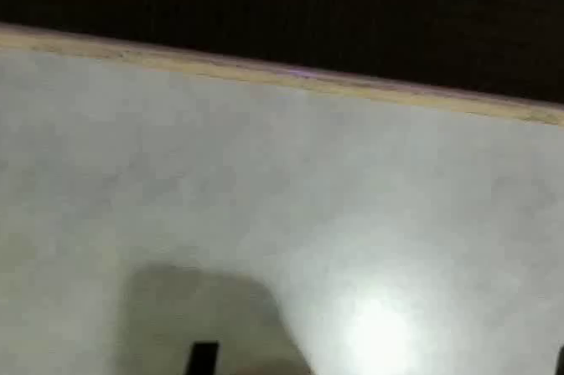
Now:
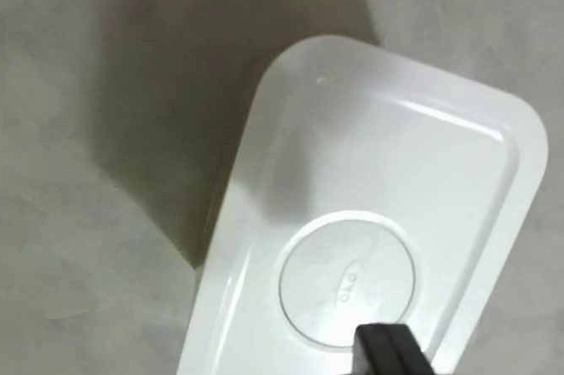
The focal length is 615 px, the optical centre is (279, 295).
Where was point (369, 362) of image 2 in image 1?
on the gripper
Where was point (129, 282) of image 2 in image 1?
out of view
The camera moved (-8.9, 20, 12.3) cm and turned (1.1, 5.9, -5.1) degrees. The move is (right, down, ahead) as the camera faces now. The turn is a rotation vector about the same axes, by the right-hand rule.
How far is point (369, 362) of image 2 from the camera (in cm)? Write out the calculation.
Same point in image 1: it moves with the camera, so can't triangulate
Depth ≈ 14.5 cm
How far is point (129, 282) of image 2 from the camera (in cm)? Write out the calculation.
Same point in image 1: out of view, so can't triangulate
Depth ≈ 39.2 cm
